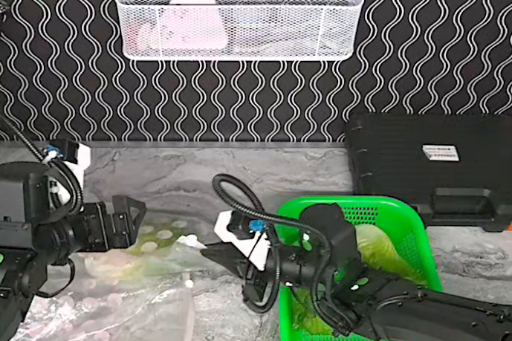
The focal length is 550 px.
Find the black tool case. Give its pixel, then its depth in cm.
(482, 172), 109.0 cm
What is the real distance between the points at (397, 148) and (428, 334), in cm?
59.7
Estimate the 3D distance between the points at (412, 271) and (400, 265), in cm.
2.3
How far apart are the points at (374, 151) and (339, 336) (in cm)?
54.7
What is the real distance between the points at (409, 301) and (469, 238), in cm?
52.9
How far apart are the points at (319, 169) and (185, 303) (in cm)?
43.1
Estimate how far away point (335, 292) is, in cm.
69.1
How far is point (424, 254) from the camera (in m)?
0.946
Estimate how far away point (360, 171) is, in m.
1.102
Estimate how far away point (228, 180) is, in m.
0.669
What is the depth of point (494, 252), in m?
1.056
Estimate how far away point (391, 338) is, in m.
0.635
